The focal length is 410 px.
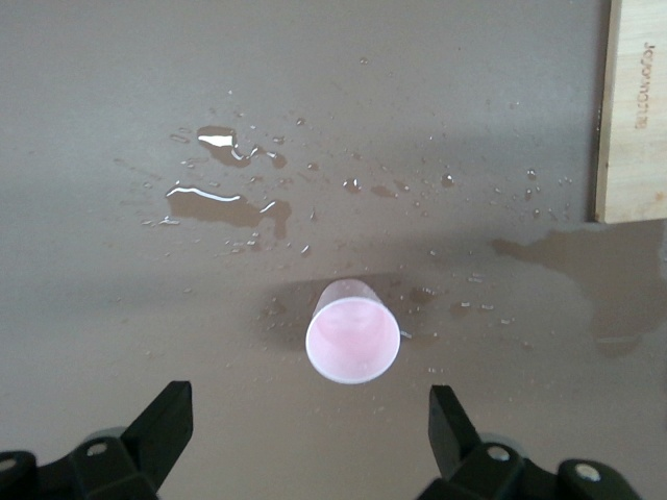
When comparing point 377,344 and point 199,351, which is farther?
point 199,351

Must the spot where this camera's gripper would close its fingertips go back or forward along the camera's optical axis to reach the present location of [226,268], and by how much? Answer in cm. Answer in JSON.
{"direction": "forward", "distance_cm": 23.4}

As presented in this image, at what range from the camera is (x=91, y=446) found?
0.348 feet

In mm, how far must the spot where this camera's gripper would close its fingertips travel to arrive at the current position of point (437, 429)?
52

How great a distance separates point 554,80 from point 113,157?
40.6cm

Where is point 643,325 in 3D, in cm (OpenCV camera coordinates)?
(32.7, 7.6, 42.6)

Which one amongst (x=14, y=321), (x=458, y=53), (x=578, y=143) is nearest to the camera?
(x=458, y=53)

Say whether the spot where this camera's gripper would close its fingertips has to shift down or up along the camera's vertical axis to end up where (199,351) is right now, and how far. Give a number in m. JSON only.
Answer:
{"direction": "down", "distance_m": 0.039}

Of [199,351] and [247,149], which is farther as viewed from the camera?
[199,351]

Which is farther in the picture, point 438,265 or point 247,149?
point 438,265

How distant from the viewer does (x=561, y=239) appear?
0.399 metres

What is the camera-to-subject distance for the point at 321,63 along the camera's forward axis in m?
0.351

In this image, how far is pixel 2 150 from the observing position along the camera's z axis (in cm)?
36.2

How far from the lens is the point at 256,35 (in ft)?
1.128

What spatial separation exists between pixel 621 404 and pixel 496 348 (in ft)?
0.551

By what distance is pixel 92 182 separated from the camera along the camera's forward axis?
1.221 feet

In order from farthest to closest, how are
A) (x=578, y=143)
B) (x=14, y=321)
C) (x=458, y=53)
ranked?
(x=14, y=321) → (x=578, y=143) → (x=458, y=53)

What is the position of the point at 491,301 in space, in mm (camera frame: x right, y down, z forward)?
(159, 49, 415)

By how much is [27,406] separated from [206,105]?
0.376 metres

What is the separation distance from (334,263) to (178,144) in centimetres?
18.1

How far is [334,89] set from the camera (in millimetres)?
357

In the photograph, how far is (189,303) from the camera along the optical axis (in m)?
0.407

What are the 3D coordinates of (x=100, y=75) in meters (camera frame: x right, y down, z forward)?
(-0.206, -0.156, 0.348)

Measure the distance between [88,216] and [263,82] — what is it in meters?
0.208

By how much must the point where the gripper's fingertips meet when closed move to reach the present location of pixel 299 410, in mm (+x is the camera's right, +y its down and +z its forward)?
(-31, 110, 280)

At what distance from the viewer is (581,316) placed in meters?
0.422

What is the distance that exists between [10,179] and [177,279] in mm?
174
